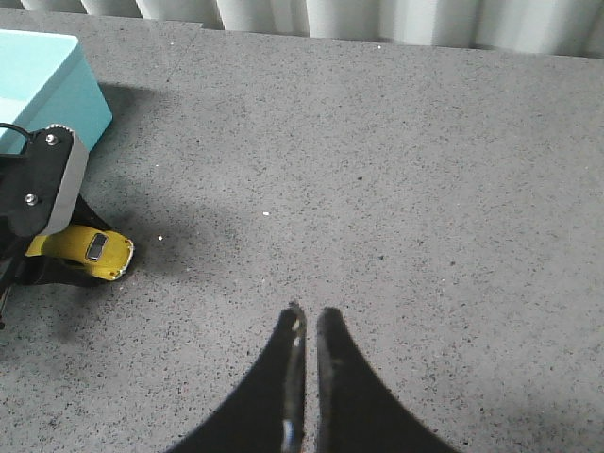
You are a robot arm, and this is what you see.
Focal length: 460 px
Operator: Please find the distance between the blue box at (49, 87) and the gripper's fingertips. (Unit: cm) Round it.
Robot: I'd put it at 43 cm.
